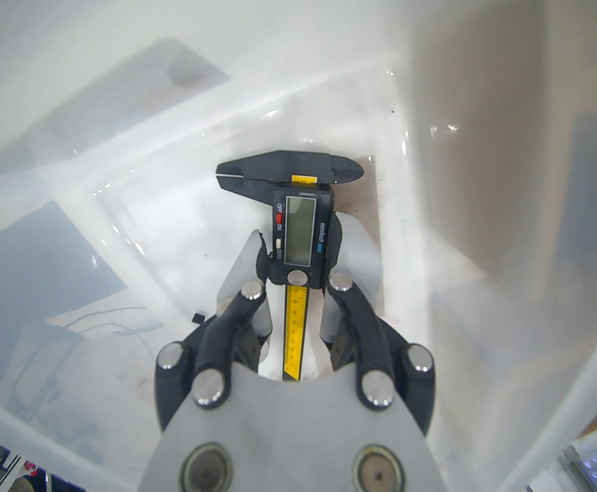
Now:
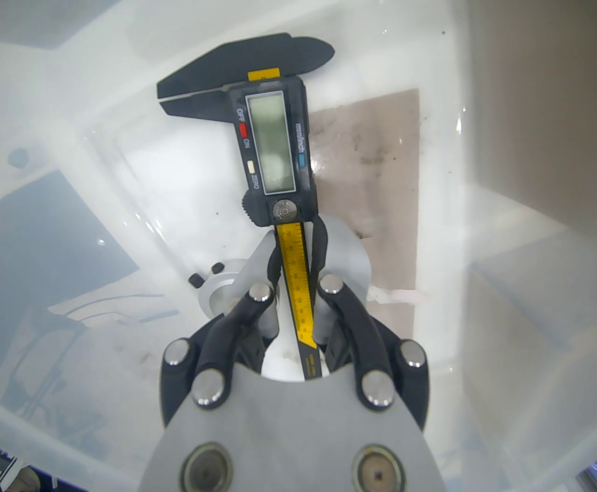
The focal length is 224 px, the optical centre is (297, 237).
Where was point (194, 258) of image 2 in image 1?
[186, 291]
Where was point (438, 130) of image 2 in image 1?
[393, 188]
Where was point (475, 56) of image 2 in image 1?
[420, 130]
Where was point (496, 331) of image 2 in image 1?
[453, 355]
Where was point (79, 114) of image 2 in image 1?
[86, 174]
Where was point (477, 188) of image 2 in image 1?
[430, 234]
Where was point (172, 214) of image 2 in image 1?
[167, 254]
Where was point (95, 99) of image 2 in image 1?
[100, 162]
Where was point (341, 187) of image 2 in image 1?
hidden
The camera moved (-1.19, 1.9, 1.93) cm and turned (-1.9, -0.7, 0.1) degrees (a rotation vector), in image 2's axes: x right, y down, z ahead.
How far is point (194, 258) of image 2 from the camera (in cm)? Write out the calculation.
Same point in image 1: (186, 291)
Lens distortion: small
With the camera's turn undone = (186, 291) rotated by (1.9, 0.7, -0.1) degrees = (190, 283)
Disparity in y = 283 - 258 = 25 px
Pixels from centre = 283 - 237 = 46 px
Depth = (focal length × move down - pixels from centre × move ahead) / disparity = (224 × 1.9 - 46 × 1.93) / 25 = (425.6 - 88.78) / 25 = 336.82 / 25 = 13.5 cm
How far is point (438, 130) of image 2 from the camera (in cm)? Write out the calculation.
Same point in image 1: (393, 188)
Lens distortion: small
With the camera's turn undone = (393, 188) rotated by (1.9, 0.7, -0.1) degrees = (397, 180)
Disparity in y = 180 - 130 = 50 px
Pixels from centre = 180 - 237 = -57 px
Depth = (focal length × move down - pixels from centre × move ahead) / disparity = (224 × 1.9 - (-57) × 1.93) / 50 = (425.6 - (-110.01)) / 50 = 535.61 / 50 = 10.7 cm
